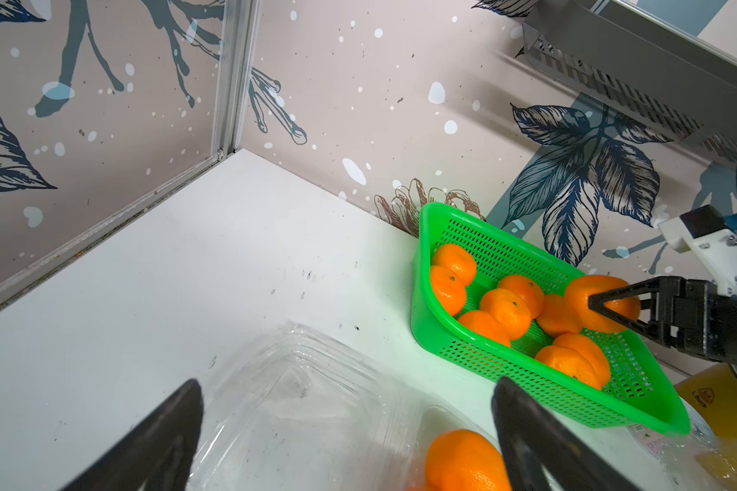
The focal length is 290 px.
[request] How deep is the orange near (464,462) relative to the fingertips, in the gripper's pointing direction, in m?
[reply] 0.078
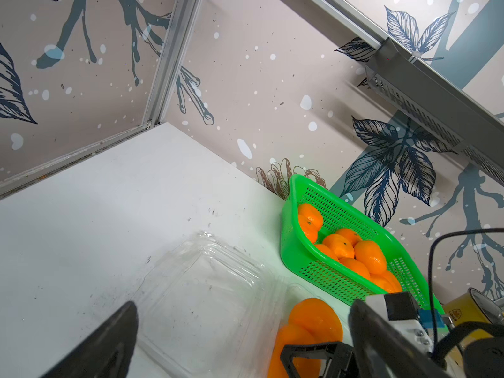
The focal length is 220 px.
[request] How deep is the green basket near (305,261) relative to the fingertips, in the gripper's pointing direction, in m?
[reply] 0.238
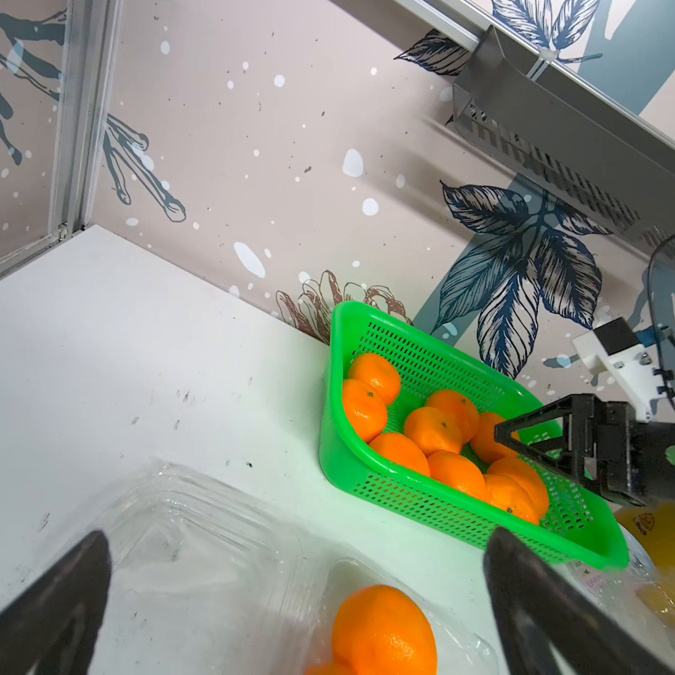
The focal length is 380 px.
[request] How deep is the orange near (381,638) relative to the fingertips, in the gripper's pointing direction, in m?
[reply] 0.081
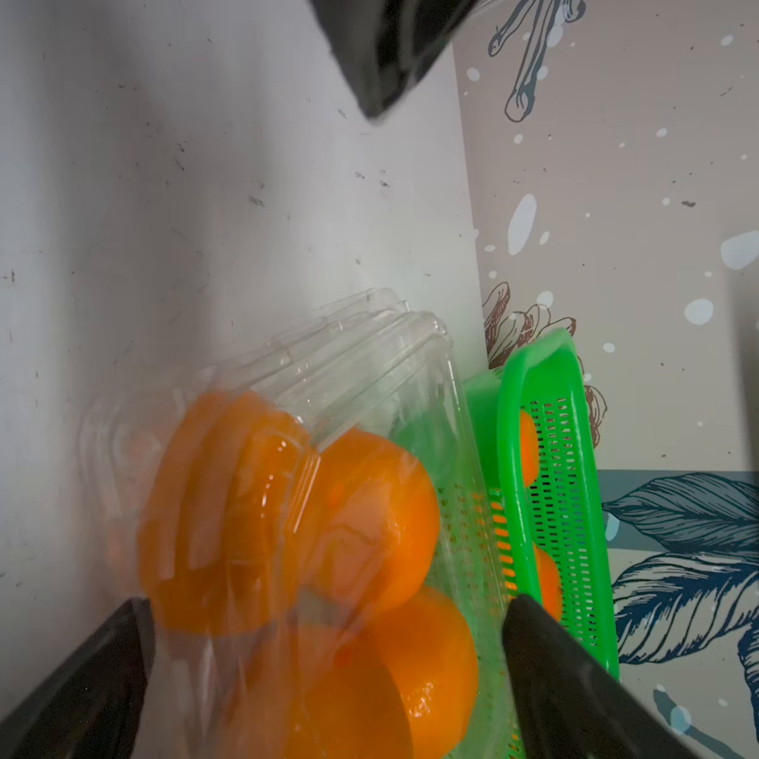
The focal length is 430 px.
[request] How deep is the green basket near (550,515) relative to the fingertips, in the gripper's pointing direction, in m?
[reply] 0.278
